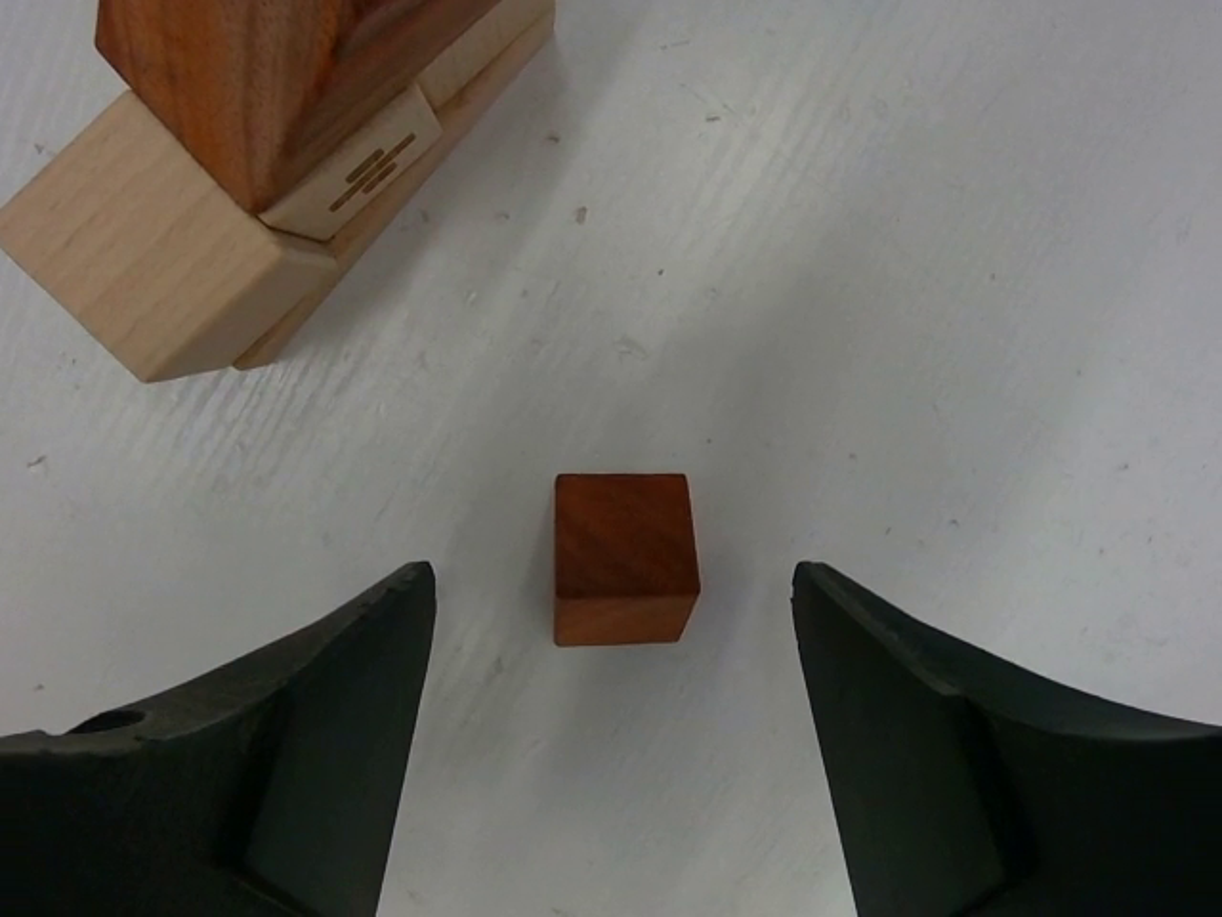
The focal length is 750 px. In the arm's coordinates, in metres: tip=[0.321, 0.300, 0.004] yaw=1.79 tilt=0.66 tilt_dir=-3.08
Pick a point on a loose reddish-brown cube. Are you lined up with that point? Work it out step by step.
Loose reddish-brown cube: pixel (625, 554)
Spot straight below the gripper: (619, 560)
Gap right in the image: about 0.001 m
Gap up in the image: about 0.002 m
Image right, in the arm's axes = (cos(yaw), sin(yaw)) = (cos(1.79), sin(1.79)) = (-0.217, 0.976)
Image up, in the arm's axes = (-sin(yaw), cos(yaw)) = (-0.976, -0.217)
Move = gap right * image right + gap up * image up = 0.001 * (-0.217, 0.976) + 0.002 * (-0.976, -0.217) = (-0.002, 0.001) m
Goal = tip + move = (0.321, 0.300) + (-0.002, 0.001) = (0.319, 0.301) m
Distance to move = sqrt((-0.002)^2 + 0.001^2) = 0.002 m
Lined up (within 0.02 m)? 0.002 < 0.02, so yes
